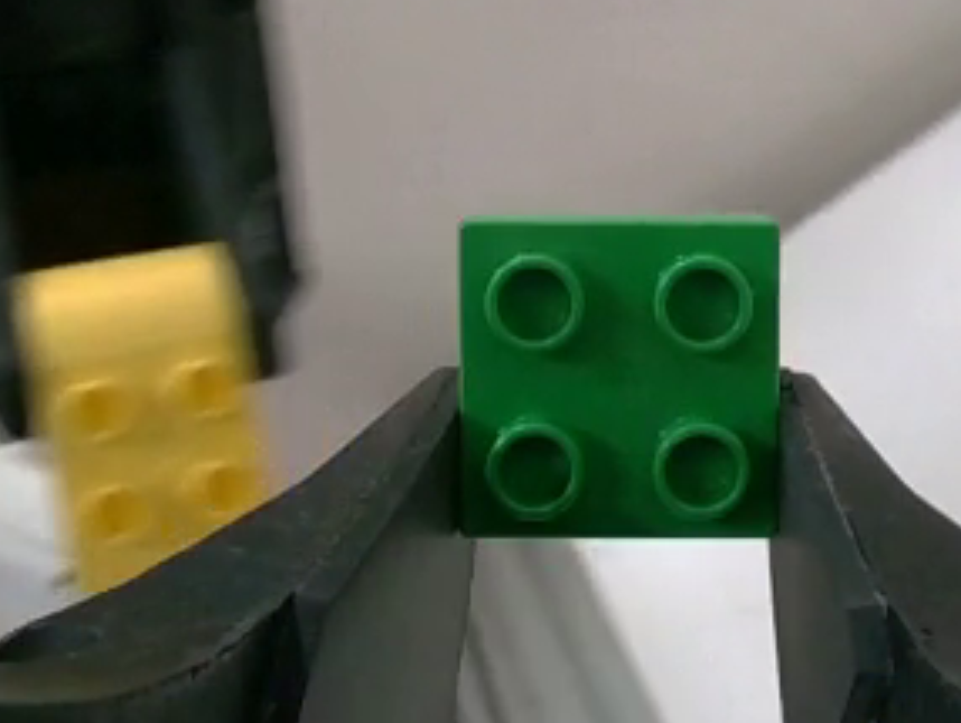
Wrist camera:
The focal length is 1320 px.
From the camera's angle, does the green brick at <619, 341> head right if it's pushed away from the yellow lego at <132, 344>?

yes

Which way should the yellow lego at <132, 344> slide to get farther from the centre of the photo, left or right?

left

